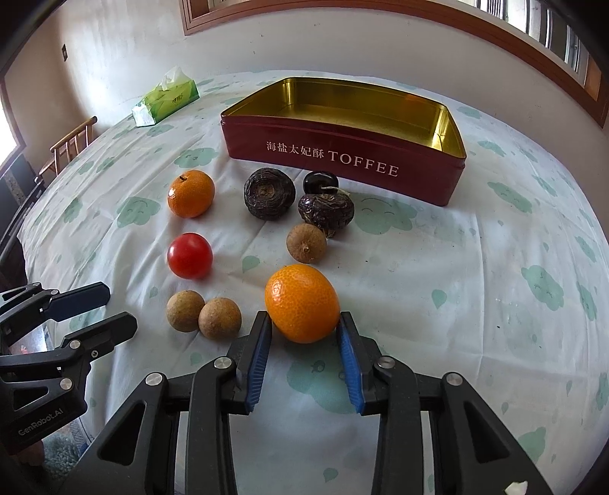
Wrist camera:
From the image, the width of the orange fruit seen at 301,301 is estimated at 3.3 cm.
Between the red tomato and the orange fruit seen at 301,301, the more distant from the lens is the red tomato.
